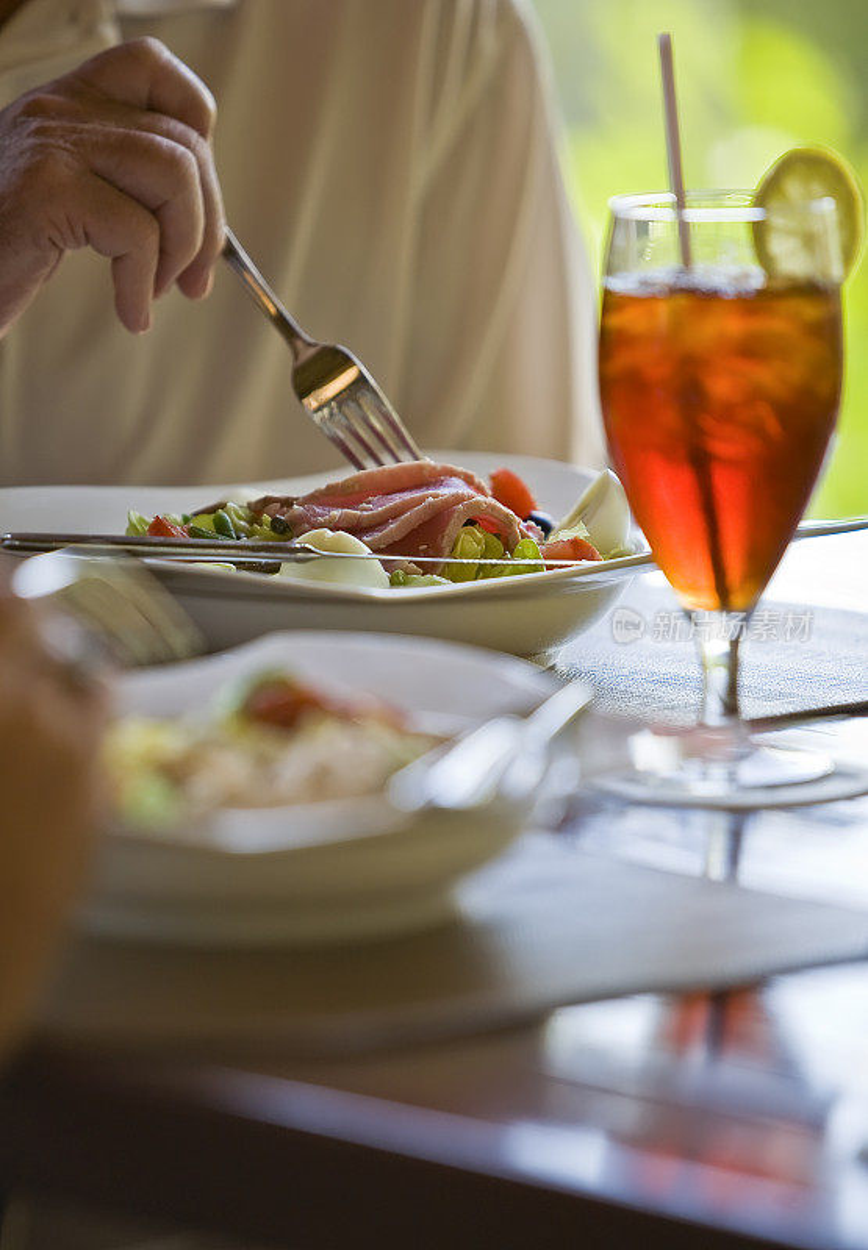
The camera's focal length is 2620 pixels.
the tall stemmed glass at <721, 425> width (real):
6.8 centimeters
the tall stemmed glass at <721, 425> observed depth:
78.2 centimeters
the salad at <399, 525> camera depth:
98.8 centimeters
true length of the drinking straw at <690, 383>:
17.4 centimeters
